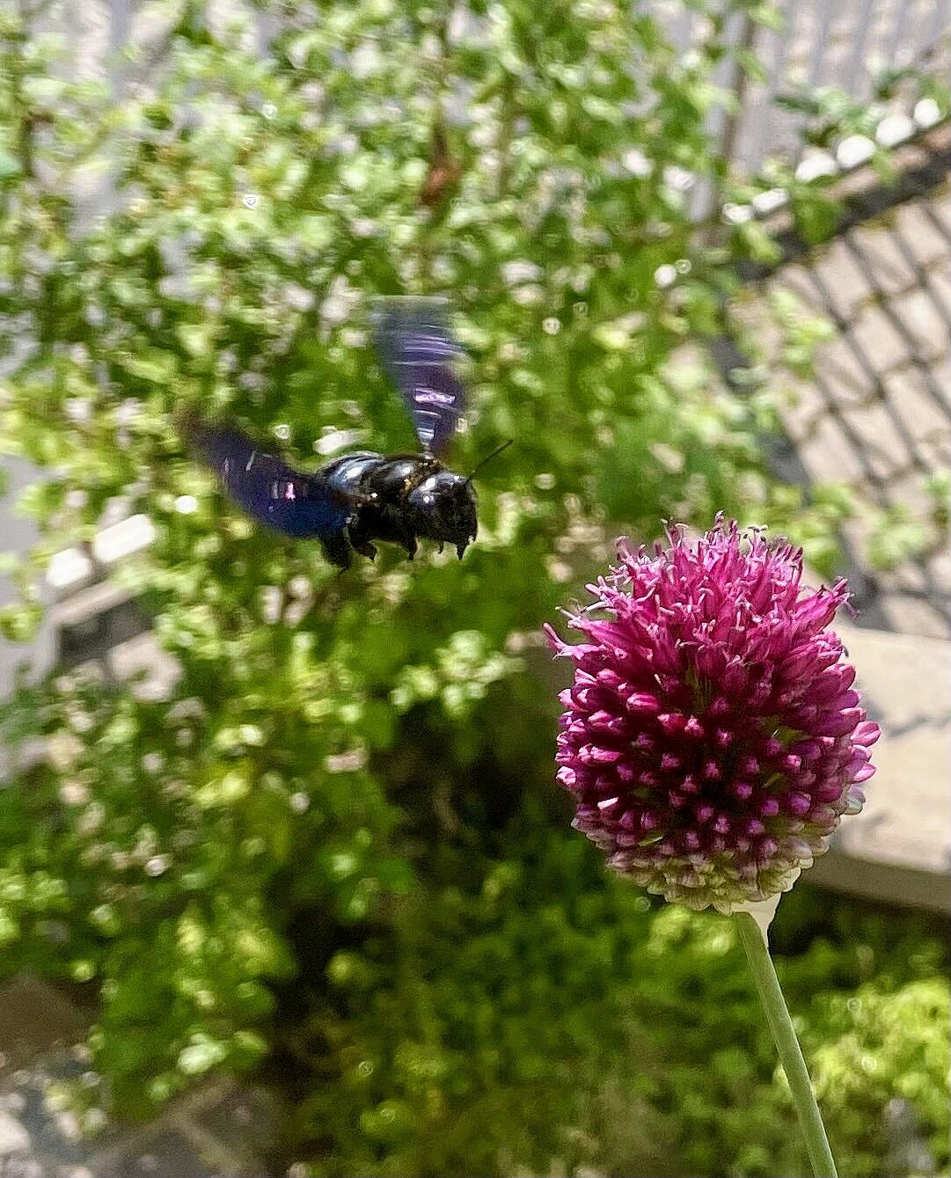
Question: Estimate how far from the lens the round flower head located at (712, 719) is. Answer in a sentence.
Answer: It's 20.4 cm away.

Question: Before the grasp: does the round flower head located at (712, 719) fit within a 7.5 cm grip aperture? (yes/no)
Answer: yes

